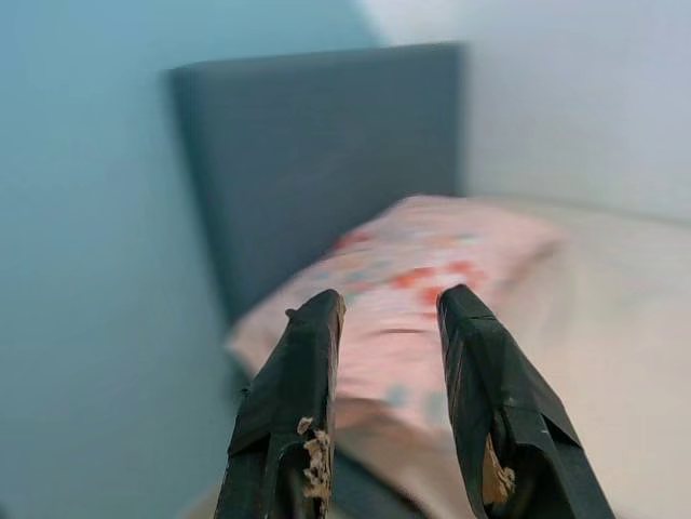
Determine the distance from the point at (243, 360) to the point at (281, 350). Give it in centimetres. About 71.8 cm.
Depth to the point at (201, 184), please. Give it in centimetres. About 73.7 cm.
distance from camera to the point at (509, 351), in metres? About 0.075 m.
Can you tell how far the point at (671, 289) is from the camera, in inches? About 32.5 in.
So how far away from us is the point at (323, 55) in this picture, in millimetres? About 809 mm.
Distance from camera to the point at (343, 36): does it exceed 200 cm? No.
